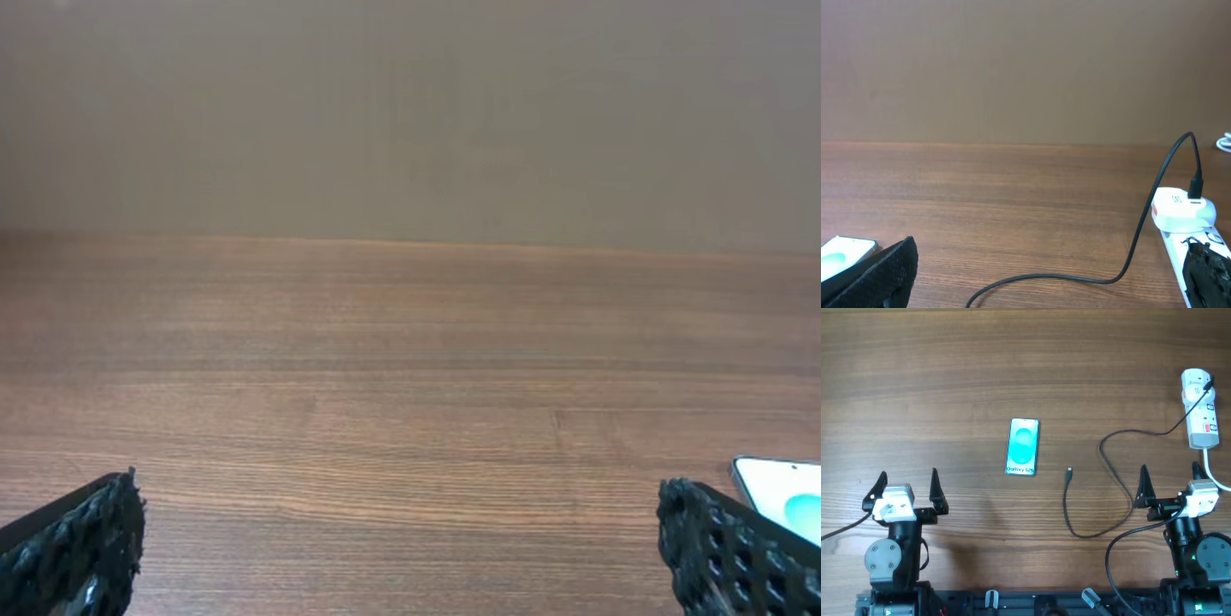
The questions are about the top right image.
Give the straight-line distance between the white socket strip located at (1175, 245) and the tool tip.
10.9 in.
